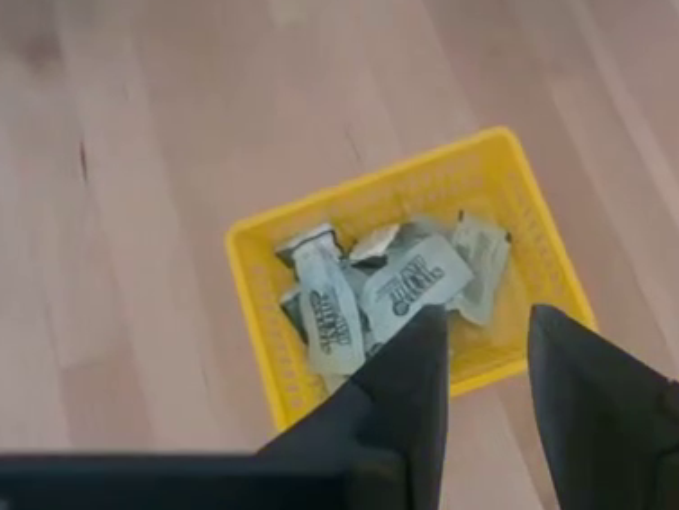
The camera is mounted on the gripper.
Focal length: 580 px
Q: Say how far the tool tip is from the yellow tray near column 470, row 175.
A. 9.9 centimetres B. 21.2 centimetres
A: B
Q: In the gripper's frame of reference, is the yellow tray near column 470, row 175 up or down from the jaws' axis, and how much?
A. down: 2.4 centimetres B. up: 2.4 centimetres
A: A
